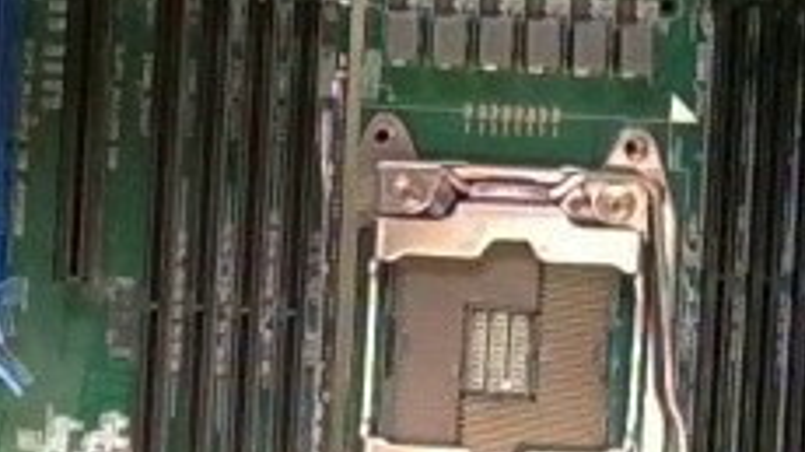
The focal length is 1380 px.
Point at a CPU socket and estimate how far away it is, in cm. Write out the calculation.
Position in the image: (516, 289)
Endpoints: (369, 326), (669, 339)
Span in the image = sqrt((669 - 369)^2 + (339 - 326)^2) = 300 px
True span ≈ 6.7 cm
Distance = focal length * true span / span in the image = 1380 * 6.7 / 300 = 30.8 cm
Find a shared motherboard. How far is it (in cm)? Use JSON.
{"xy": [96, 145], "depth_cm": 30.5}
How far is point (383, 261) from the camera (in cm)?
30.3
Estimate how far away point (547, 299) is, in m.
0.306
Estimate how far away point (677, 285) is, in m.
0.308
